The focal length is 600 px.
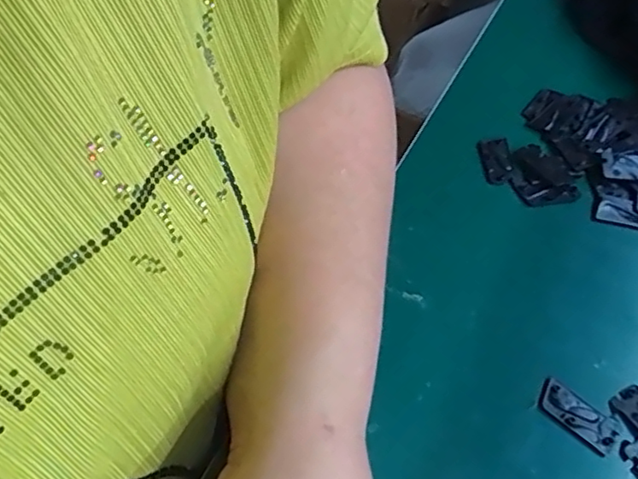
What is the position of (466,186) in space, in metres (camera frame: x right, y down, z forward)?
(0.084, -0.030, 0.347)

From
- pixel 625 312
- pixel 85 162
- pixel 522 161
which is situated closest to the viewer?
pixel 85 162

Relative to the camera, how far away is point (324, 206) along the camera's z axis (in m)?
0.239

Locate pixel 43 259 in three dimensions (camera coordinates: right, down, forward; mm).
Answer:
(-71, 5, 151)

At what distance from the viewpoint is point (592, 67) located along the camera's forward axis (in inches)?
16.15

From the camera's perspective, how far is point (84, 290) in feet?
0.517

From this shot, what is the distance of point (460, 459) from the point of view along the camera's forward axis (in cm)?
26.1

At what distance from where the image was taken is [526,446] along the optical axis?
0.266 meters

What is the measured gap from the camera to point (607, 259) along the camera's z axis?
0.325m

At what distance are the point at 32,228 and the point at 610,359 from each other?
0.261m

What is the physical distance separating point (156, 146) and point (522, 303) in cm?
20.7

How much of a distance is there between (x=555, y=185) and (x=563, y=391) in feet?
0.403

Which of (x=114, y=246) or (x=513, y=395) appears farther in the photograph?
(x=513, y=395)

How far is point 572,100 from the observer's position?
0.386m

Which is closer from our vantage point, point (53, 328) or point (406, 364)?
point (53, 328)

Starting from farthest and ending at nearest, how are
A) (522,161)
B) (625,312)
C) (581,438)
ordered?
1. (522,161)
2. (625,312)
3. (581,438)

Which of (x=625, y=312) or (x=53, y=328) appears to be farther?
(x=625, y=312)

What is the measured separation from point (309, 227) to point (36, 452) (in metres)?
0.119

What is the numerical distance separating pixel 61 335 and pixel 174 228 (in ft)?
0.139

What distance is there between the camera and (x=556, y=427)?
0.894 feet

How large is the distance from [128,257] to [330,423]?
8.0cm

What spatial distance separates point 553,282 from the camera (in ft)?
1.012

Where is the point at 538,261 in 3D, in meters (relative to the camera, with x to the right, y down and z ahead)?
(0.112, 0.011, 0.313)
